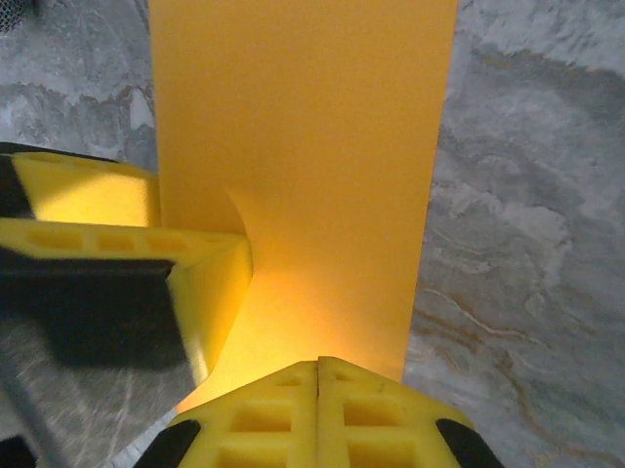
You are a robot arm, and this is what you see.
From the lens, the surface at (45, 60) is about 23.4 centimeters away.
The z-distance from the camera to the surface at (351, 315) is 11.2 centimeters.
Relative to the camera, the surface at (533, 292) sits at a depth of 8.2 centimeters.
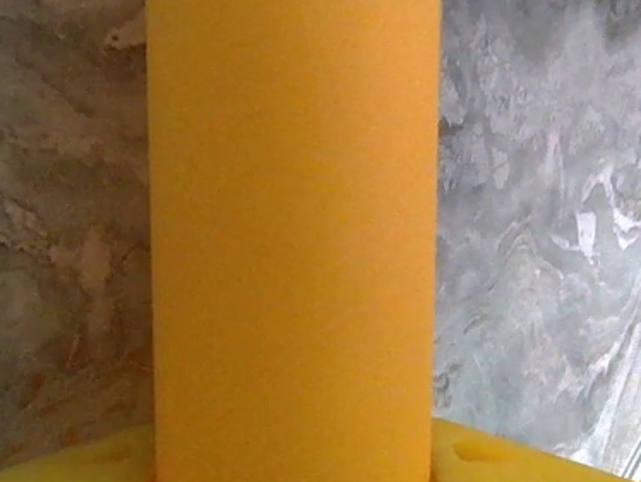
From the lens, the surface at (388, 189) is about 6.2 centimeters away.
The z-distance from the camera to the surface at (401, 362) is 6.6 centimeters.
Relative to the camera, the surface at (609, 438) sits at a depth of 41.9 centimeters.
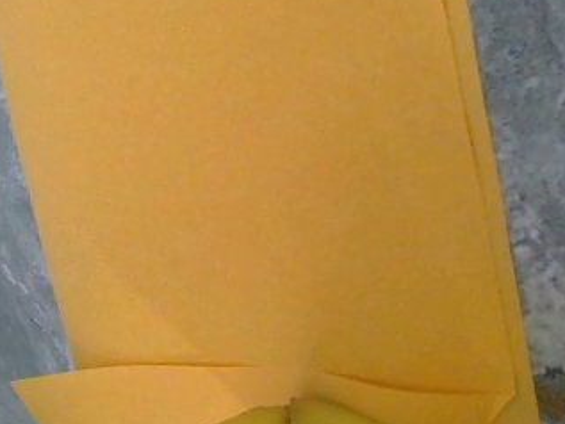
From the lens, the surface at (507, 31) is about 6.2 centimeters away.
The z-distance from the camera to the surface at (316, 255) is 8.7 centimeters.
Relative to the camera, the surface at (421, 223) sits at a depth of 7.4 centimeters.
